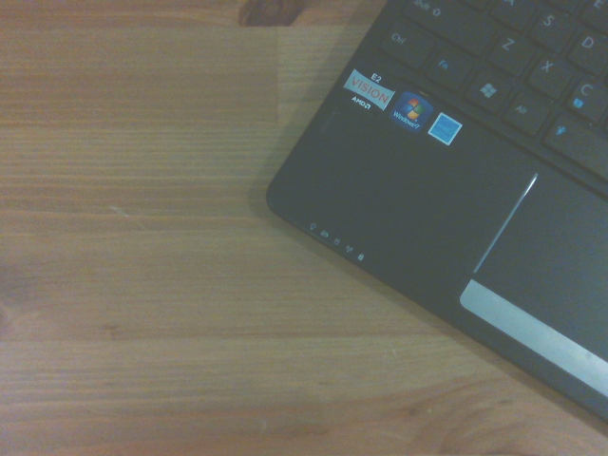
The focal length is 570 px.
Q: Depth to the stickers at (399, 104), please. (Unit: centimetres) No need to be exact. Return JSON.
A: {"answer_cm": 24}
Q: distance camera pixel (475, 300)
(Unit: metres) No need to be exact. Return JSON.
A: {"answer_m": 0.23}
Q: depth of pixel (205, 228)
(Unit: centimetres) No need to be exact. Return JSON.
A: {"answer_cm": 24}
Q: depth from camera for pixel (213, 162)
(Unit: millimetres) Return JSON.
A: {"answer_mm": 249}
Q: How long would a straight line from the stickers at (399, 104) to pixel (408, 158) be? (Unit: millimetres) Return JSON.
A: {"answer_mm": 23}
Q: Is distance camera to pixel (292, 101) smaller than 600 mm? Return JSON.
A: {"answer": true}
